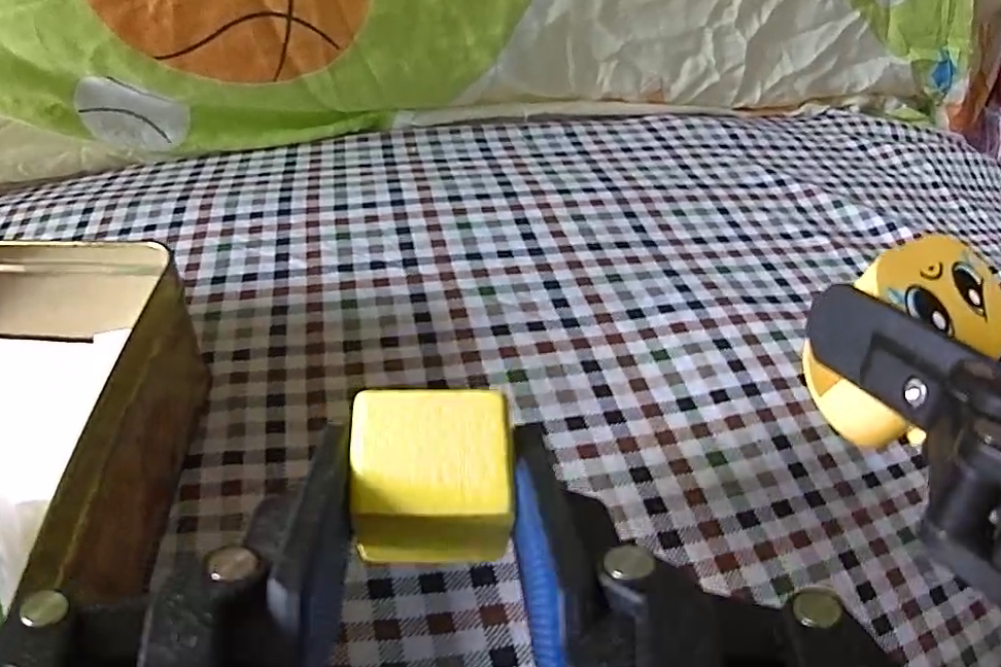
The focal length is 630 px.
1. Test: the yellow cube at (434,490) width greater than 1.1 centimetres?
Yes.
2. Please tell me the depth of the yellow cube at (434,490) as seen from the camera.
10.1 centimetres.
